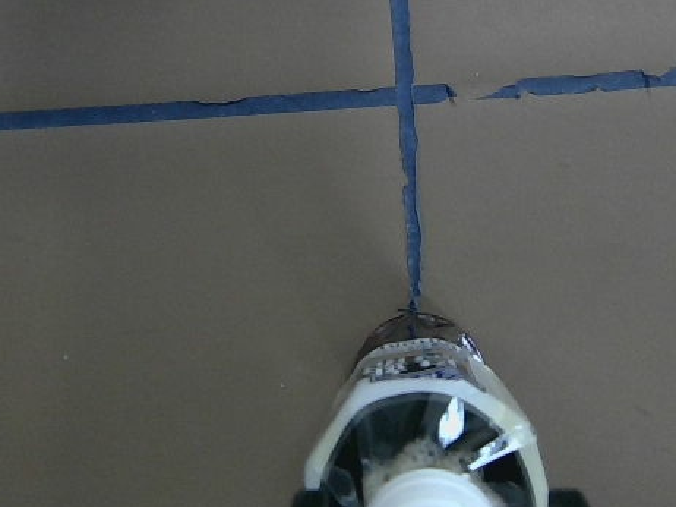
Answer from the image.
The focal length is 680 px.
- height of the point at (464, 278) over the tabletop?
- roughly 0.0 cm
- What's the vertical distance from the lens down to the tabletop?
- roughly 35.2 cm
